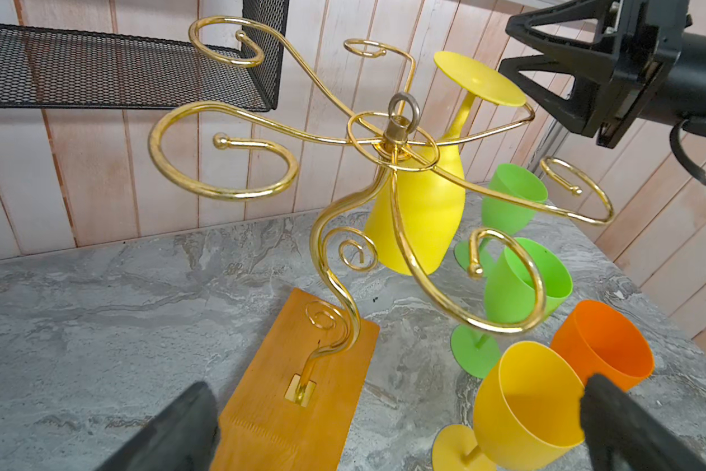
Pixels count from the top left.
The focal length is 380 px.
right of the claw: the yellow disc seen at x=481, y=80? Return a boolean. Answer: true
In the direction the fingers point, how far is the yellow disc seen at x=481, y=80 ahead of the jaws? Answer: 21.0 centimeters
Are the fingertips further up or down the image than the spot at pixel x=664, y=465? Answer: up
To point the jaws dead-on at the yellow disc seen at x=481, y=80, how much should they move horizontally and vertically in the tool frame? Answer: 6.0 centimeters right, then 2.6 centimeters up
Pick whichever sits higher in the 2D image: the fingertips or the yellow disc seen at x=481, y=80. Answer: the yellow disc seen at x=481, y=80
